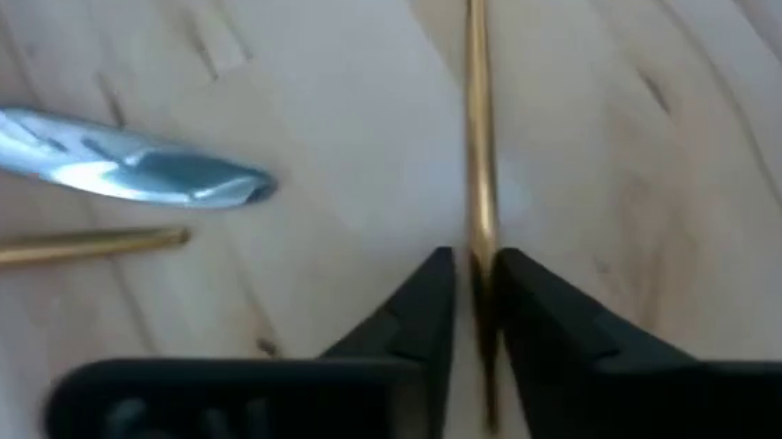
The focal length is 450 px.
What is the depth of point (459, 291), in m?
0.09
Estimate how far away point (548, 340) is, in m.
0.07
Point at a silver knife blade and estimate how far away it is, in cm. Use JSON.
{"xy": [137, 177], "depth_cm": 9.1}
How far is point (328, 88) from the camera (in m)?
0.10
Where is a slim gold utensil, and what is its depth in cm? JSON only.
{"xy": [474, 105], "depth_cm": 9.4}
